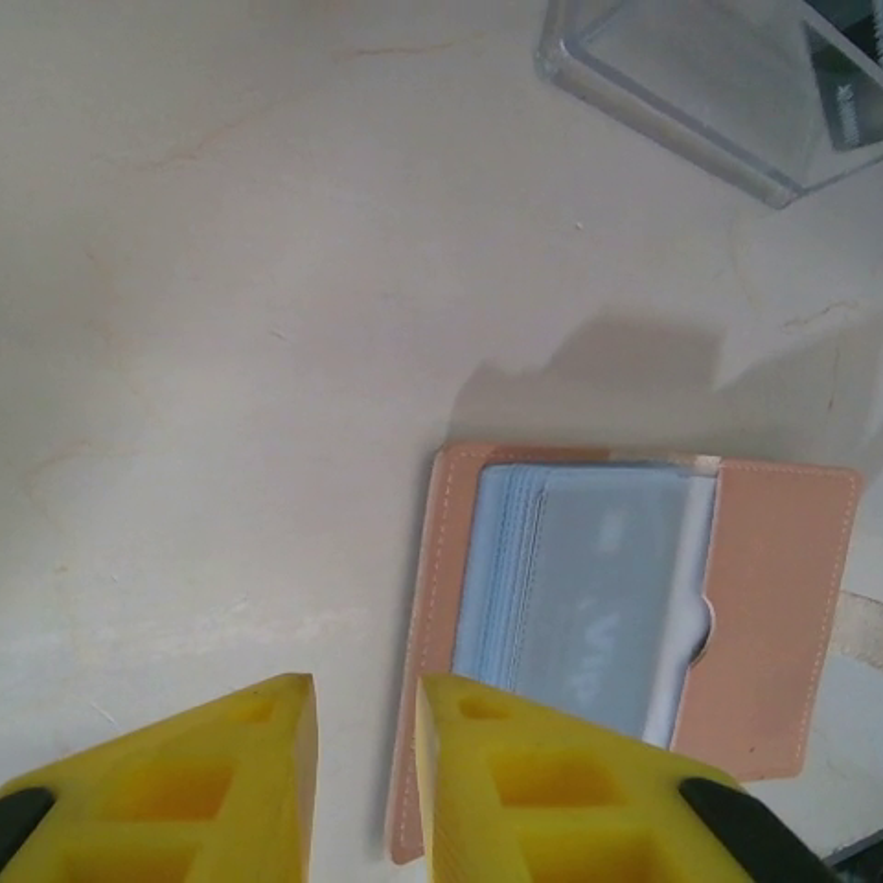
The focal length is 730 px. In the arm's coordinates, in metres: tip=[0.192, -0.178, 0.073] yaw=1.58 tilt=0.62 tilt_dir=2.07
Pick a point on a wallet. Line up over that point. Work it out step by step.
Wallet: pixel (784, 624)
Spot straight below the gripper: (204, 575)
Offset right in the image ~ 0.179 m
Offset up in the image ~ -0.047 m
Image right, in the arm's axes = (cos(yaw), sin(yaw)) = (cos(1.58), sin(1.58)) = (-0.009, 1.000)
Image up, in the arm's axes = (-sin(yaw), cos(yaw)) = (-1.000, -0.009)
Move = offset right * image right + offset up * image up = 0.179 * (-0.009, 1.000) + (-0.047) * (-1.000, -0.009) = (0.045, 0.179) m
Target = tip + move = (0.192, -0.178) + (0.045, 0.179) = (0.237, 0.001) m
Distance to move = sqrt(0.045**2 + 0.179**2) = 0.185 m
Lined up already (within 0.02 m)? 0.185 >= 0.02, so no
